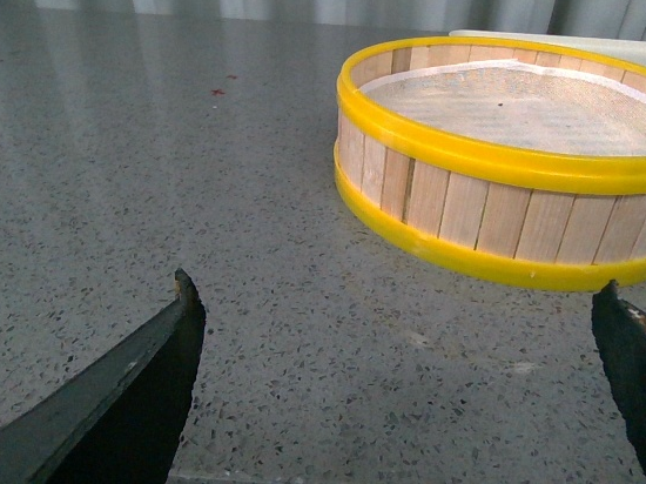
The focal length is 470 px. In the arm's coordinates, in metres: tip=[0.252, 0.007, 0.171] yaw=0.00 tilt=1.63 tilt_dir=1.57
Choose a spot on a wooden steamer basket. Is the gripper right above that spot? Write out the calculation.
Wooden steamer basket: pixel (519, 216)
Spot straight below the gripper: below the picture
Gap right in the picture ~ 0.066 m
Gap up in the picture ~ 0.098 m
Picture right, in the arm's axes = (cos(yaw), sin(yaw)) = (cos(0.00), sin(0.00)) = (1.000, 0.000)
Picture up, in the arm's axes = (-sin(yaw), cos(yaw)) = (0.000, 1.000)
Move = gap right * picture right + gap up * picture up = 0.066 * (1.000, 0.000) + 0.098 * (0.000, 1.000) = (0.066, 0.098) m
Target = tip + move = (0.252, 0.007) + (0.066, 0.098) = (0.318, 0.105) m
Distance to move = sqrt(0.066**2 + 0.098**2) = 0.118 m
Lined up (within 0.02 m)? 0.118 >= 0.02, so no
